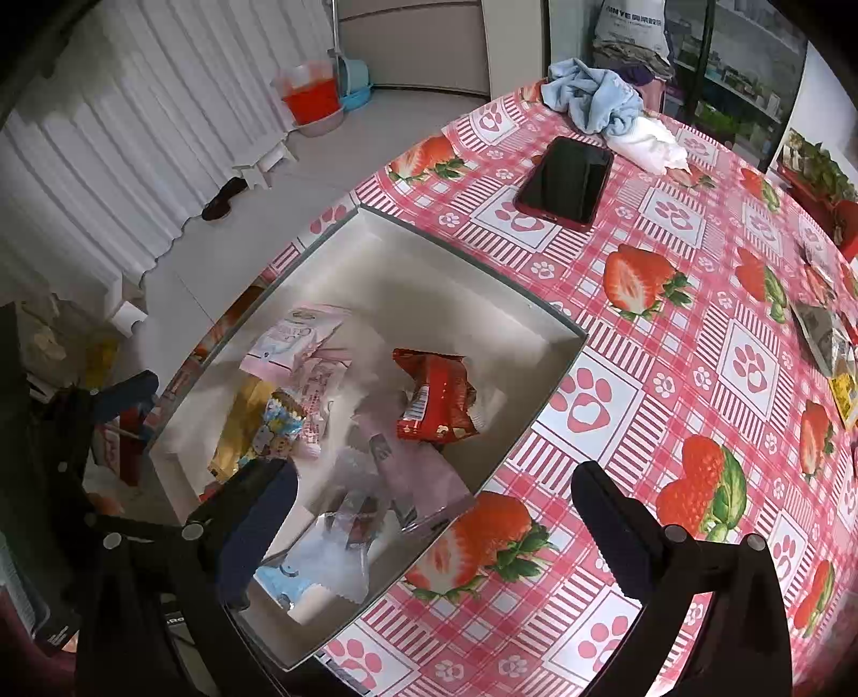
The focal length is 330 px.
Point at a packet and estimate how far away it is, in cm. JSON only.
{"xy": [436, 415], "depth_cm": 17.2}
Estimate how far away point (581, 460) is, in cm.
18.9
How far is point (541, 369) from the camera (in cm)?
21.2
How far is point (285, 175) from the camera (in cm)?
134.9
